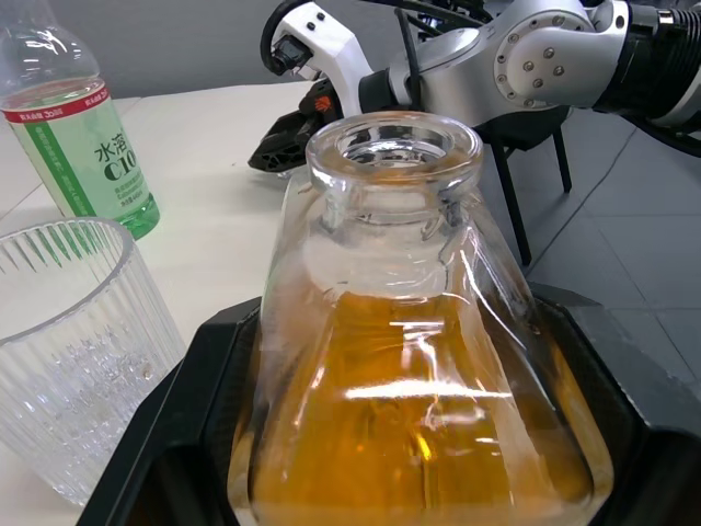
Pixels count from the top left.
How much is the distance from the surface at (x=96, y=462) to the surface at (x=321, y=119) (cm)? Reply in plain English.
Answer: A straight line from the surface at (x=96, y=462) to the surface at (x=321, y=119) would be 25.2 cm long.
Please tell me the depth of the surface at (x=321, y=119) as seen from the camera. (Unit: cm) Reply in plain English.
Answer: By my estimate, the surface at (x=321, y=119) is 31.9 cm from the camera.
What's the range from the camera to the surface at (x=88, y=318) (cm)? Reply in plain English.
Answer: The depth of the surface at (x=88, y=318) is 12.4 cm.
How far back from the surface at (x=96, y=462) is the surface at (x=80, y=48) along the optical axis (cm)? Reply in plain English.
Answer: The front-to-back separation from the surface at (x=96, y=462) back to the surface at (x=80, y=48) is 11.6 cm.
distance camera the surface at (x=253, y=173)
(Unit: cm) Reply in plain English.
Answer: The photo places the surface at (x=253, y=173) at a depth of 38.6 cm.
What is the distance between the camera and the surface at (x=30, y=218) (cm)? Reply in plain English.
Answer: The surface at (x=30, y=218) has a depth from the camera of 35.8 cm.
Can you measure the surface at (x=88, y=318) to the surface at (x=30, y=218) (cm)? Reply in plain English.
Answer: The real-world distance between the surface at (x=88, y=318) and the surface at (x=30, y=218) is approximately 30.6 cm.
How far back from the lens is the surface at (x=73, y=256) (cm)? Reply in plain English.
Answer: Seen from the camera, the surface at (x=73, y=256) lies at a depth of 16.9 cm.
